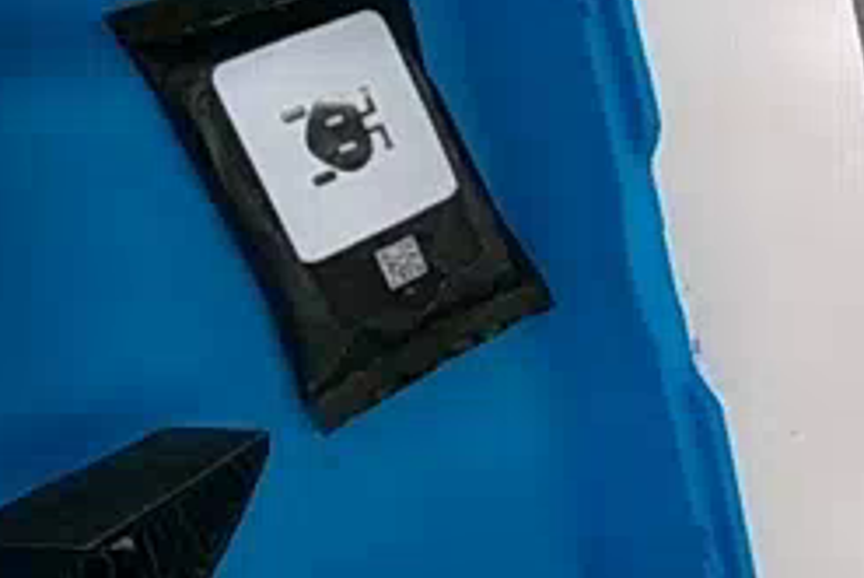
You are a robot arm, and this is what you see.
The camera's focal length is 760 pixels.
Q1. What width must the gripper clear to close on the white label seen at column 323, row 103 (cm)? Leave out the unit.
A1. 5.7

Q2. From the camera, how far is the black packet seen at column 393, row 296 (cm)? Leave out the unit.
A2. 24.9

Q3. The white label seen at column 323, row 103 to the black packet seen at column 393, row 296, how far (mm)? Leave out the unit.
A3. 66

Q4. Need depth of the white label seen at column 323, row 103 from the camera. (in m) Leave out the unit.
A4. 0.239

